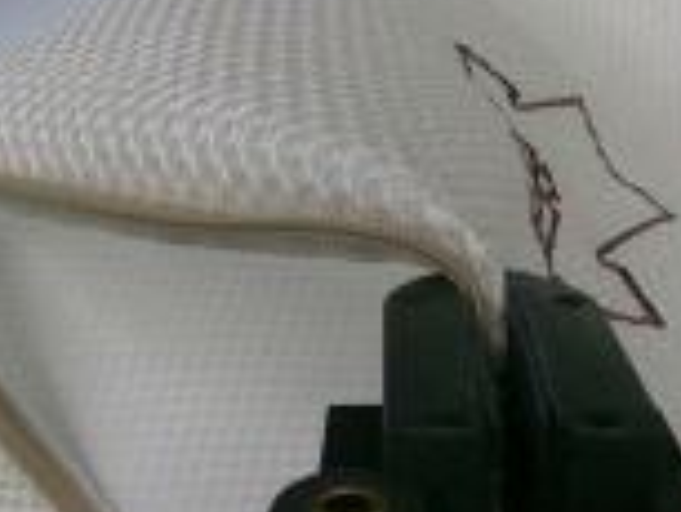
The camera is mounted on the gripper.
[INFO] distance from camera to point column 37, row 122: 16.4 centimetres
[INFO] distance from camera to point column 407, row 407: 8.5 centimetres
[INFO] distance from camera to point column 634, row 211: 24.6 centimetres
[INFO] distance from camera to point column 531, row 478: 8.4 centimetres
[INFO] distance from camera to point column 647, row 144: 25.7 centimetres
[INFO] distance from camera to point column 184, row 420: 20.1 centimetres
